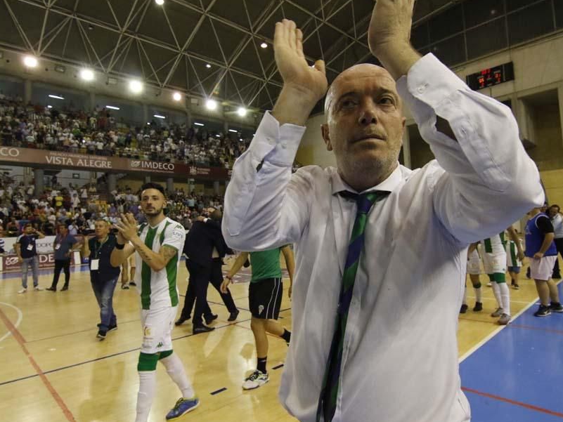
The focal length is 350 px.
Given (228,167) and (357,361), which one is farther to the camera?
(228,167)

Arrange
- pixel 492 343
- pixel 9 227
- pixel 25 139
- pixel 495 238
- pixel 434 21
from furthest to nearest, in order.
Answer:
pixel 434 21
pixel 25 139
pixel 9 227
pixel 495 238
pixel 492 343

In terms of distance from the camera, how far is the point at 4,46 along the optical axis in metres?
19.4

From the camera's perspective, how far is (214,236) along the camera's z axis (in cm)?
655

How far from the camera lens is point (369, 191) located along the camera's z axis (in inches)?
45.3

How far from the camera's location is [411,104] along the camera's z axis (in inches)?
33.9

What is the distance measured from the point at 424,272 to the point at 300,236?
42cm

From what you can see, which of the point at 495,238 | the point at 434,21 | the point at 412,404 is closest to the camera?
the point at 412,404

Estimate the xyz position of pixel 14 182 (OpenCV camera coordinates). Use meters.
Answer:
(-14.97, -1.60, 20.24)

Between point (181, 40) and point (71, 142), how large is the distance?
29.3ft

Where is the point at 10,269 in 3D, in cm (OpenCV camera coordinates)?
(-1090, 234, 1461)

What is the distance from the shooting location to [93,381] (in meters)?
4.36

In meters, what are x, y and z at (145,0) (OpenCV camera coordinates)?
(-7.27, -11.29, 18.93)

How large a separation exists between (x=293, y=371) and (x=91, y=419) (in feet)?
10.6

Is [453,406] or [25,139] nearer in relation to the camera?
[453,406]

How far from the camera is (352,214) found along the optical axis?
3.85ft

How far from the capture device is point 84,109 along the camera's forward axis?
24.3 metres

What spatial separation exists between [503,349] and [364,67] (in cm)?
487

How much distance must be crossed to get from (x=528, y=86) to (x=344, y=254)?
24862 mm

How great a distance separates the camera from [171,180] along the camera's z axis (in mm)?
25250

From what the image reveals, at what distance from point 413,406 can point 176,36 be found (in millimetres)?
24429

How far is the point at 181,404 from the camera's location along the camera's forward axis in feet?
11.6

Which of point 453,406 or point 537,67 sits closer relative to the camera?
point 453,406
